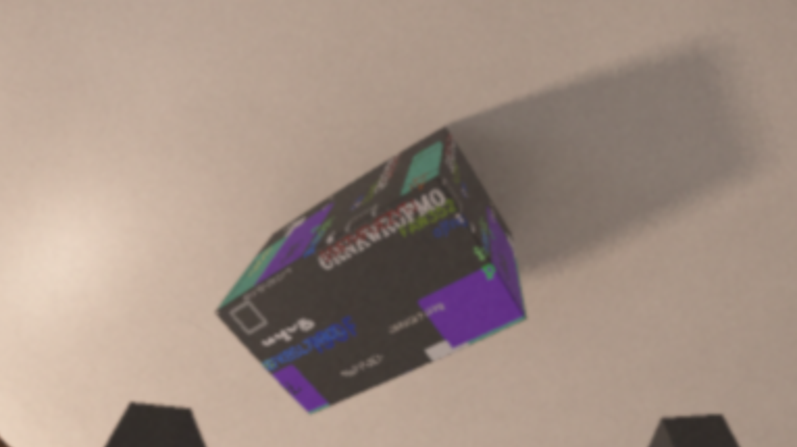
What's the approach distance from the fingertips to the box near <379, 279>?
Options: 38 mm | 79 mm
79 mm
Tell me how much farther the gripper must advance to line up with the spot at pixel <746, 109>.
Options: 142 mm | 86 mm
142 mm
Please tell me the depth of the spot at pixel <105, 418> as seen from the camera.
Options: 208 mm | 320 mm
320 mm
